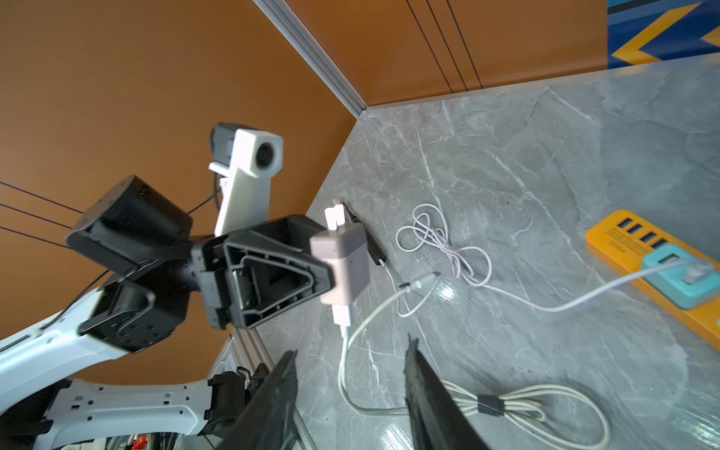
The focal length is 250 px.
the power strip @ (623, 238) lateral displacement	11.4 inches right.
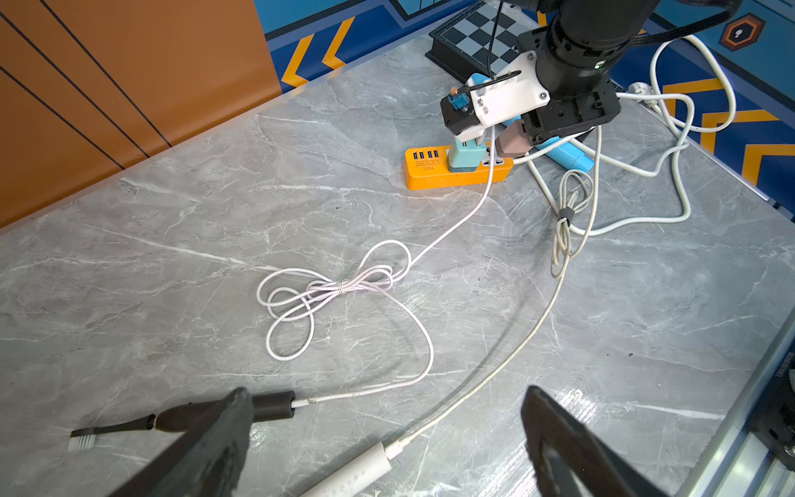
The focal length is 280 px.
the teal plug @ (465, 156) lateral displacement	4.0 inches right.
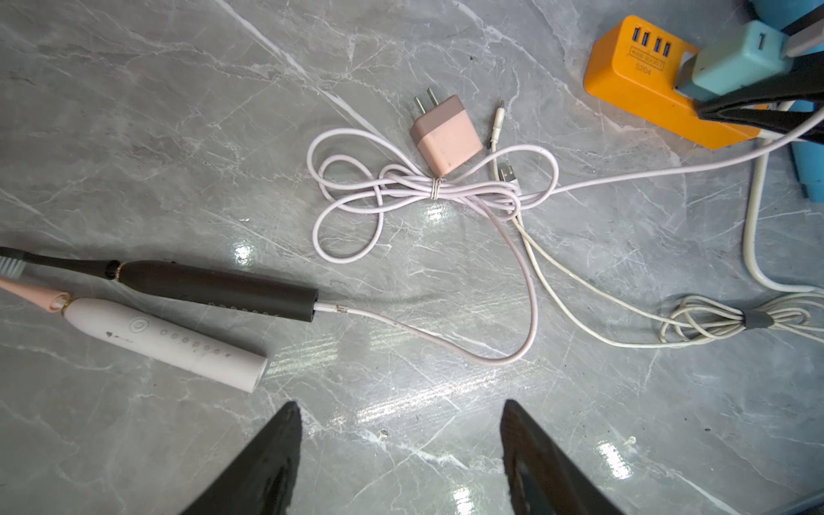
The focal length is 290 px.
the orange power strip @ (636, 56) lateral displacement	7.6 inches right.
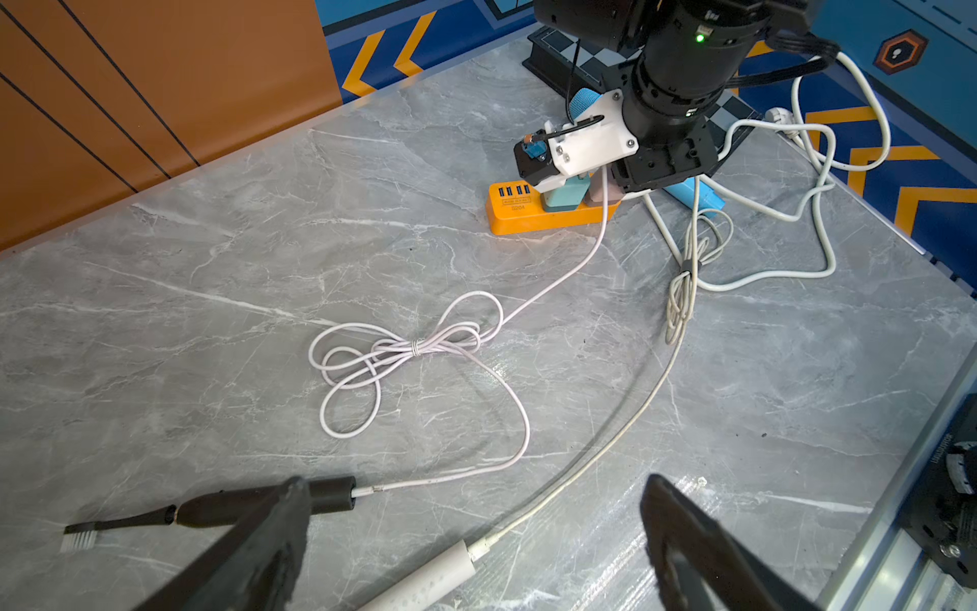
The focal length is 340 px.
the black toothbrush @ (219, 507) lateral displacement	8.2 inches left.
